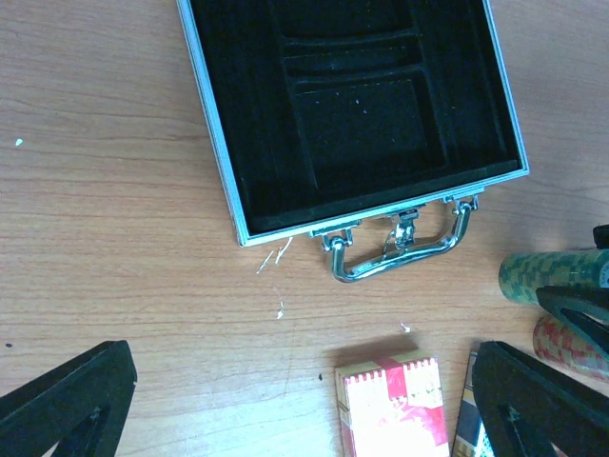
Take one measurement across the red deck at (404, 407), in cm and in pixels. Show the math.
Real size ~ 6.8 cm
Opposite edges: (339, 416), (443, 402)
Size in the image = sqrt((443 - 339)**2 + (416 - 402)**2) = 105 px
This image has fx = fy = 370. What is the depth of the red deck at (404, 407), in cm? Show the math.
Depth = focal length * real size / size in the image = 370 * 6.8 / 105 = 24.0 cm
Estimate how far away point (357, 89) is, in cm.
25.2
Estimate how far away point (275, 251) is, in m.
0.24
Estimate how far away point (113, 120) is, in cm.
21.5
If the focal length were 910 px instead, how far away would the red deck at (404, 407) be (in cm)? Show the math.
Depth = focal length * real size / size in the image = 910 * 6.8 / 105 = 58.9 cm
